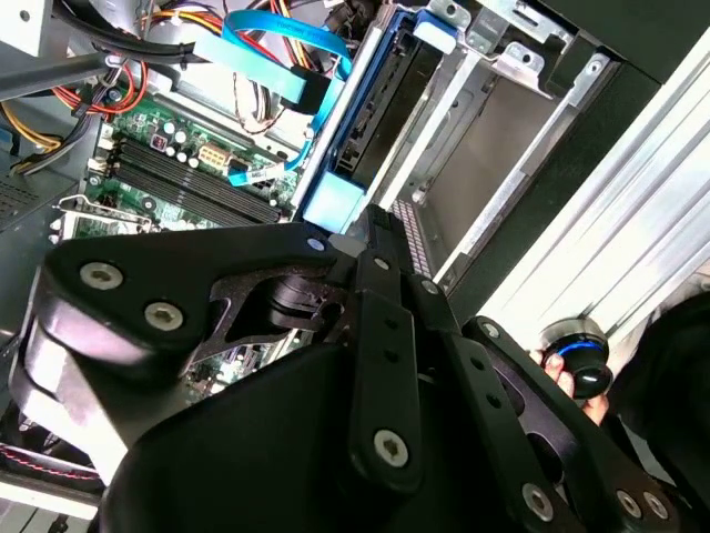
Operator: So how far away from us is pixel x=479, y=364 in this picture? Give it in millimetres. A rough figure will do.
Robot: About 97 mm from the camera.
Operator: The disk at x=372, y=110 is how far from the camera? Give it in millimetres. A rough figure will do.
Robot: Close to 187 mm.
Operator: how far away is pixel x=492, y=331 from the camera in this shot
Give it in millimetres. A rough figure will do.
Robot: About 123 mm.
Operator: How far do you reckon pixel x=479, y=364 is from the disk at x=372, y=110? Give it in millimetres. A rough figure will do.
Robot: That's roughly 128 mm.
